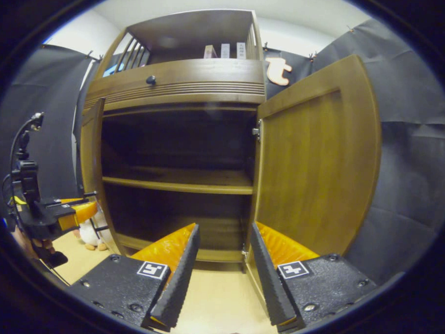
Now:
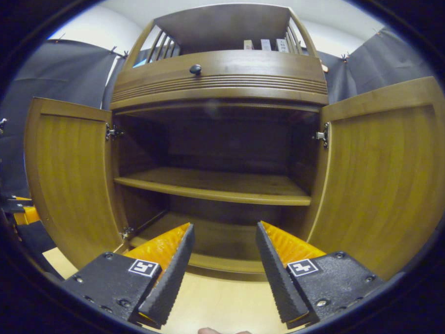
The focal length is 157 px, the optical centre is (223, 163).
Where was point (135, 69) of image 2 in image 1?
[104, 78]
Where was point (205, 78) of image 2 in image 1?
[159, 87]
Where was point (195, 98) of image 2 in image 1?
[150, 105]
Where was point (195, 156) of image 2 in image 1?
[159, 155]
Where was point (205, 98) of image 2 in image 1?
[158, 105]
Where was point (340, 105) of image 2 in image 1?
[268, 103]
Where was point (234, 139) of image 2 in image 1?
[194, 138]
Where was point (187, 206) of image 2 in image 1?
[155, 202]
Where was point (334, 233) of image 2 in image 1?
[269, 217]
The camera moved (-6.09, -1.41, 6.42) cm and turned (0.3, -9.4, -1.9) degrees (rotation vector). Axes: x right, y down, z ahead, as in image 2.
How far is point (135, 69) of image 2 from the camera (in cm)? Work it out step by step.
Same point in image 1: (104, 78)
Lens distortion: too large to triangulate
Depth ≈ 32.6 cm
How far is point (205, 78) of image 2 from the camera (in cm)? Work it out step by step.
Same point in image 1: (159, 87)
Lens distortion: too large to triangulate
Depth ≈ 29.5 cm
